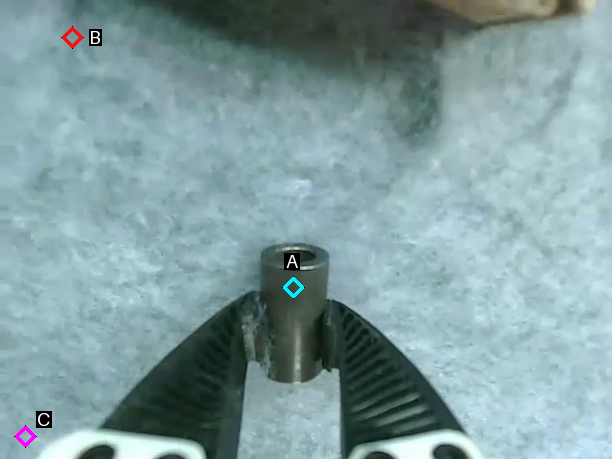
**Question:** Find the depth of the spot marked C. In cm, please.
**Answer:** 15.0 cm

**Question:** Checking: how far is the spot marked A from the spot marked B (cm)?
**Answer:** 8.1 cm

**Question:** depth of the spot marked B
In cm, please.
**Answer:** 10.4 cm

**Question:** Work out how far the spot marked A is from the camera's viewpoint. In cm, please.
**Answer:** 10.6 cm

